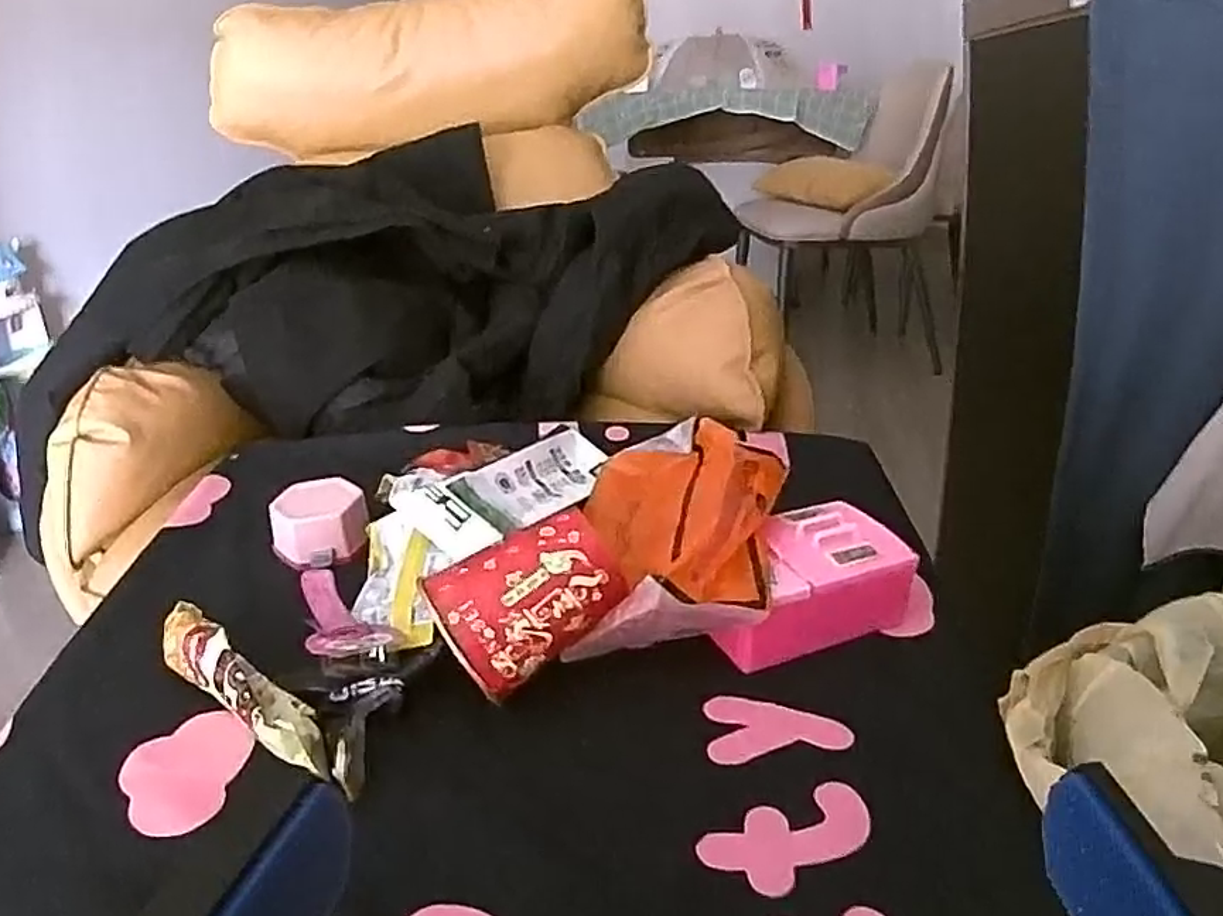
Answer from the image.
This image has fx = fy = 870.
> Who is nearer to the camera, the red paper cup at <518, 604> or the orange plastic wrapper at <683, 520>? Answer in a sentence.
The red paper cup is closer to the camera.
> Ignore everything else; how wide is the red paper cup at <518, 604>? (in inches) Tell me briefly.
About 2.3 inches, judging by the image.
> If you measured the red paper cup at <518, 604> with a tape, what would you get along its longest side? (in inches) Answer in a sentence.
I'd guess 3.3 inches.
